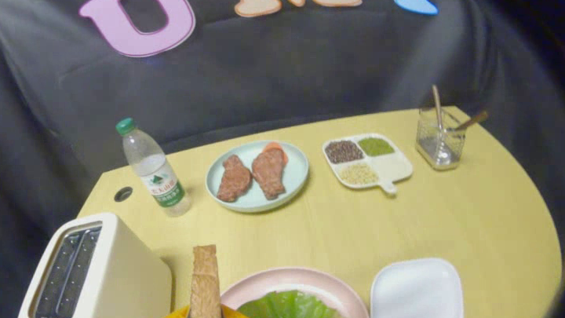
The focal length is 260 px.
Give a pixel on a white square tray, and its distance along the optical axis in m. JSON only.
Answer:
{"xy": [417, 304], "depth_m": 0.251}

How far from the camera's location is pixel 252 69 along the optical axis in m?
0.695

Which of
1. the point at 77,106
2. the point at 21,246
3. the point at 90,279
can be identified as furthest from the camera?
the point at 77,106

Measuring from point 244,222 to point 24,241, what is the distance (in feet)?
2.226

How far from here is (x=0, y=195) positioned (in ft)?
1.265

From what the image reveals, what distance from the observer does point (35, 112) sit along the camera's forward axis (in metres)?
0.536

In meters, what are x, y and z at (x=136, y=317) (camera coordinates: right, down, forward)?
(-0.151, 0.198, 0.196)

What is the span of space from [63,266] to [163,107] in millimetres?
629

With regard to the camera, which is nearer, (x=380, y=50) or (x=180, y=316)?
(x=180, y=316)

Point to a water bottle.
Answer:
(154, 169)

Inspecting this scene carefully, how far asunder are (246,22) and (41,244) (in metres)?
0.972

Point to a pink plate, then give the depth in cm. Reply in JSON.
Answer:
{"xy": [329, 290], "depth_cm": 28.5}

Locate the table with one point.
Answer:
(486,220)

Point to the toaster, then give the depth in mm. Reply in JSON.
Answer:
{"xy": [93, 294], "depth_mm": 155}

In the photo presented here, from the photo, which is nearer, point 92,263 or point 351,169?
point 92,263

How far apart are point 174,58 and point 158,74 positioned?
0.251 ft

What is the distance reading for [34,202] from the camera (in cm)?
50.0

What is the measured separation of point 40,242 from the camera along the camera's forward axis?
0.481m

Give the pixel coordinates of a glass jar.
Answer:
(440, 137)

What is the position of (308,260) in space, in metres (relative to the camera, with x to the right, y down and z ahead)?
(0.044, 0.165, 0.351)

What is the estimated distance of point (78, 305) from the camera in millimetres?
140

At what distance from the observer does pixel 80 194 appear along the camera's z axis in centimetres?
67.3

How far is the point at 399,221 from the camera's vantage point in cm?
38.8
